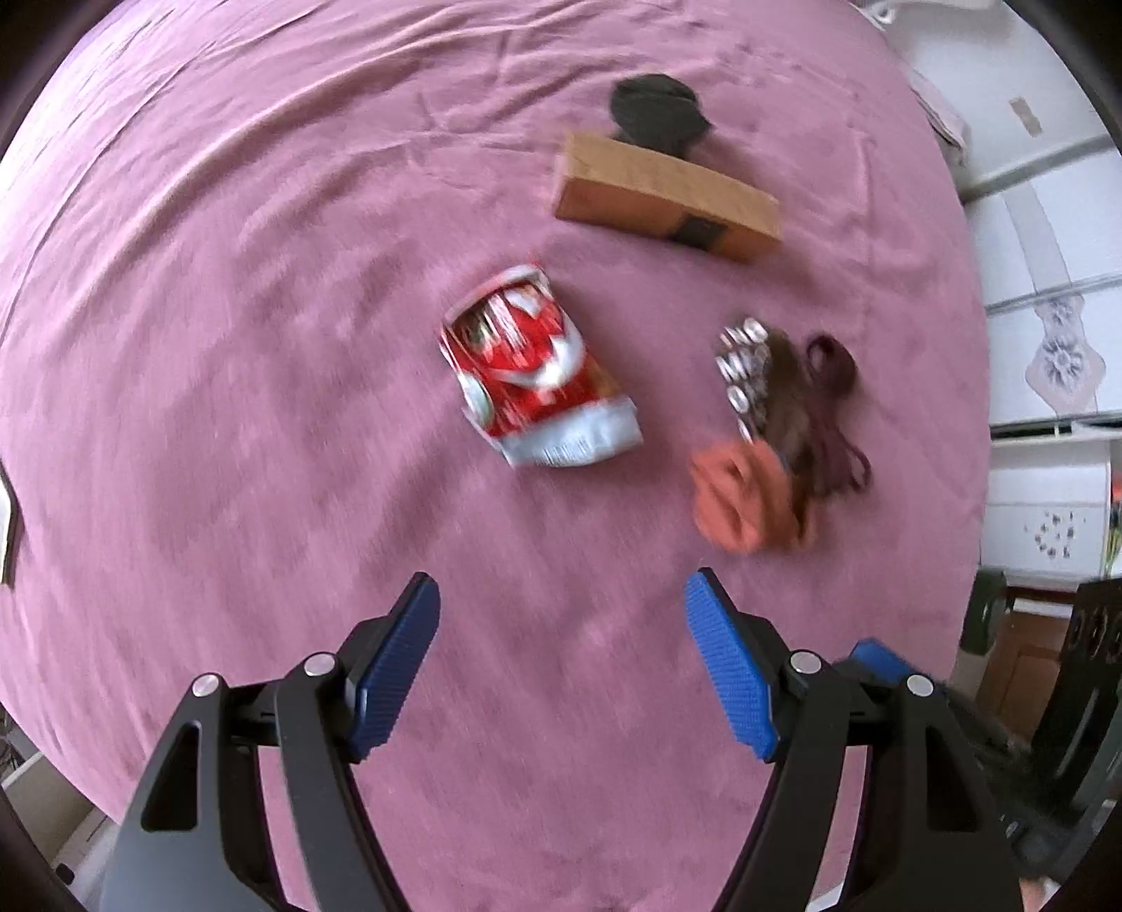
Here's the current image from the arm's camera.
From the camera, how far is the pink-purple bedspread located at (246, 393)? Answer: 5.8 inches
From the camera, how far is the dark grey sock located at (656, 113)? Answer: 6.9 inches
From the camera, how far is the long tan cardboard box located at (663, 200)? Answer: 6.8 inches
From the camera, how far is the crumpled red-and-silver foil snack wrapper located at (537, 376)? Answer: 6.3 inches
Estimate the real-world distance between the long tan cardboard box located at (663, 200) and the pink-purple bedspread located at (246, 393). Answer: 8.3 inches
